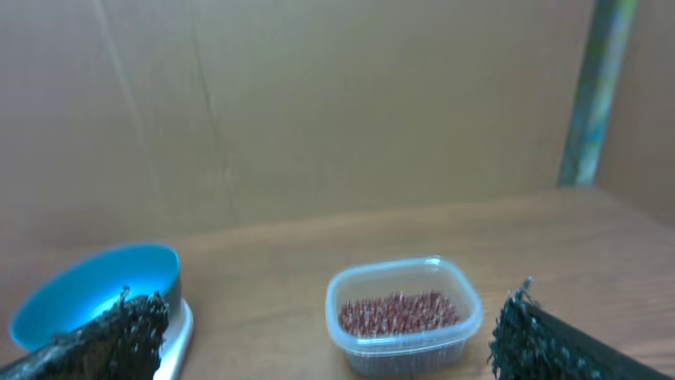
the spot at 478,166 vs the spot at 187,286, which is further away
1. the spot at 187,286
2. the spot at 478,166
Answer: 2.
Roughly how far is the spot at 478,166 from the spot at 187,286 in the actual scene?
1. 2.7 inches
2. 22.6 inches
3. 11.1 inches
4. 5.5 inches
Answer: 2.
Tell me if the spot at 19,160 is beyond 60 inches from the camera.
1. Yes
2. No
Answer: 2.
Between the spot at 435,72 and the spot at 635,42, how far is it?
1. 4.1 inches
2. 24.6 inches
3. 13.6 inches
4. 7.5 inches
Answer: 3.
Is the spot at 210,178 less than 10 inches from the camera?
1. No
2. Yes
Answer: 1.
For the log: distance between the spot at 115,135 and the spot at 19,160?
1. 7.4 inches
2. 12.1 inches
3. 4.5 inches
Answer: 1.
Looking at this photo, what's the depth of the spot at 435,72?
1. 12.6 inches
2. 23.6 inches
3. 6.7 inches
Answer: 2.
